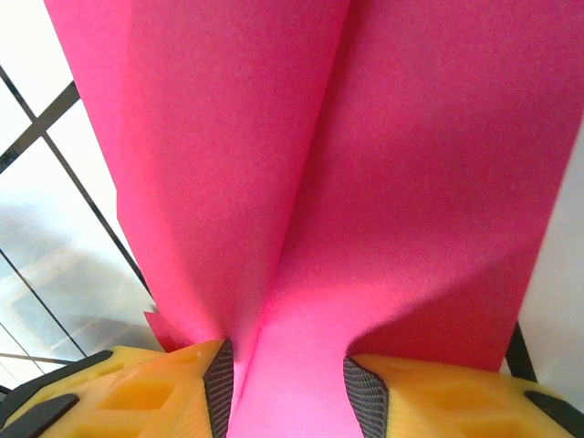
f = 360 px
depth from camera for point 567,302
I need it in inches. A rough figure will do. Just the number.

2

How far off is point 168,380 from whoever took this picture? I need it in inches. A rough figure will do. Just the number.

3

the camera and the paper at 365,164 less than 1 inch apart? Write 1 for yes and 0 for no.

0

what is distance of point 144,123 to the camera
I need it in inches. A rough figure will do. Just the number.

3

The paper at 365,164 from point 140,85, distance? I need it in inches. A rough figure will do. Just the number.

2

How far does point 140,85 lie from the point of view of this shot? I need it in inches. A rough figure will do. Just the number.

3

